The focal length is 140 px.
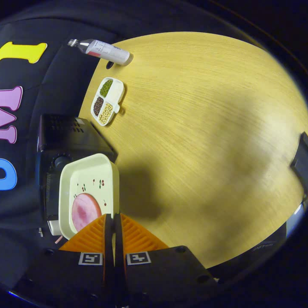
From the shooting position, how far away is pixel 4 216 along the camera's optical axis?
0.473 m

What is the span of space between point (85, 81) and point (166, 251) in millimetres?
842

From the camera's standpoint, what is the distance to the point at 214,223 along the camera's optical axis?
187mm

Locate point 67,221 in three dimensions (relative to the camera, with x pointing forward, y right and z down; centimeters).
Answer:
(18.7, -14.4, 14.2)

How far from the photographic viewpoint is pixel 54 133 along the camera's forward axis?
0.837ft

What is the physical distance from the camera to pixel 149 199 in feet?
0.926

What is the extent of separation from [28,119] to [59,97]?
22.0 centimetres

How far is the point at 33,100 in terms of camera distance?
0.464 m

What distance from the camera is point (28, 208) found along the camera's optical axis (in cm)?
66.5

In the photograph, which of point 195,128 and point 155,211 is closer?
point 195,128

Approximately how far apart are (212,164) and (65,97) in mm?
757

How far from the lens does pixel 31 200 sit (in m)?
0.689

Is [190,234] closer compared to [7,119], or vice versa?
[190,234]

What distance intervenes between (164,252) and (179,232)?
0.195m

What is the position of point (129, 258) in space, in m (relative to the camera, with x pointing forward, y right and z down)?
(0.059, -0.008, 0.069)

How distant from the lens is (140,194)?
11.84 inches

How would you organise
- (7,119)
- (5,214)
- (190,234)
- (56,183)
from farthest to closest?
(5,214)
(7,119)
(56,183)
(190,234)
